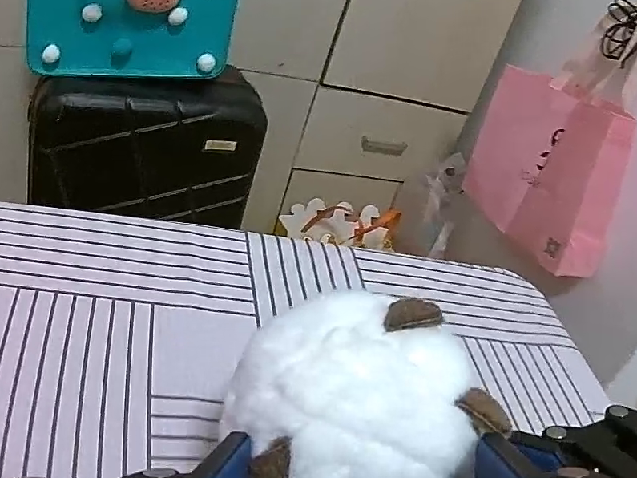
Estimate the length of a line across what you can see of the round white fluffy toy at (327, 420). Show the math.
Real size ≈ 7.0 cm
Opposite edges: (222, 415), (473, 429)
Size in pixels = sqrt((473 - 222)^2 + (429 - 415)^2) = 251 px
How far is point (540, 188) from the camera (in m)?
0.90
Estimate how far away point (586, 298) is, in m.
0.89
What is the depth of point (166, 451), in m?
0.23
